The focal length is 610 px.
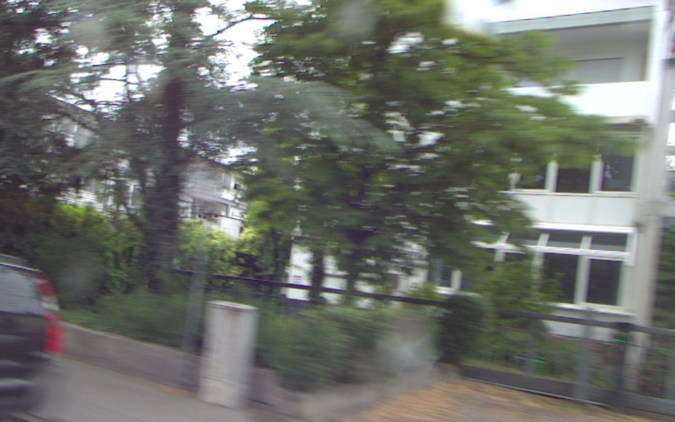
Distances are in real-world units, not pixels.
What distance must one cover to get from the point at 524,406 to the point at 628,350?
81.3 inches

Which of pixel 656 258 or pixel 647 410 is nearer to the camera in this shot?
pixel 647 410

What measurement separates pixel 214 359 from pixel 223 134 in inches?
92.1

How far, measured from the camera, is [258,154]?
20.4 ft

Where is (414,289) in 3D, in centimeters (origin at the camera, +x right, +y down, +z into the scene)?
(228, 231, 1875)

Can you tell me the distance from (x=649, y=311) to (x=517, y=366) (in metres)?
2.68

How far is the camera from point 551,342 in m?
12.7

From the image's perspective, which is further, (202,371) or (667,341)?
(667,341)

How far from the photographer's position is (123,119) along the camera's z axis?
6843 mm

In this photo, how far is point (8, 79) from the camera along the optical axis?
524cm

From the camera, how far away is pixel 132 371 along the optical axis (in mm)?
7333

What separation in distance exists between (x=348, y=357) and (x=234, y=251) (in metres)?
17.5

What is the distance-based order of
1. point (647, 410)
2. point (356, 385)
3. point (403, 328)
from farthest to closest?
point (647, 410)
point (403, 328)
point (356, 385)

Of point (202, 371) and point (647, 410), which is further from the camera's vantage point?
point (647, 410)

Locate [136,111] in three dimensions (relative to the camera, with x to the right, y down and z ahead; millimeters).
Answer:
(-2290, -1088, 6877)

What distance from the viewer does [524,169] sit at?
10.9 meters

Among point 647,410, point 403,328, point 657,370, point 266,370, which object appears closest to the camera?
point 266,370

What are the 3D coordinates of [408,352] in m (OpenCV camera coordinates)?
(1.03, 1.99, 8.89)

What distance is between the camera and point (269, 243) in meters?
23.7

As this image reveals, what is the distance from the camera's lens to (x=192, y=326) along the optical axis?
22.9 feet

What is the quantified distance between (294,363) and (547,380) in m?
6.41

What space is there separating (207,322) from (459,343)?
5591 mm

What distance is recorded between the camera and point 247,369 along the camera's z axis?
657 cm
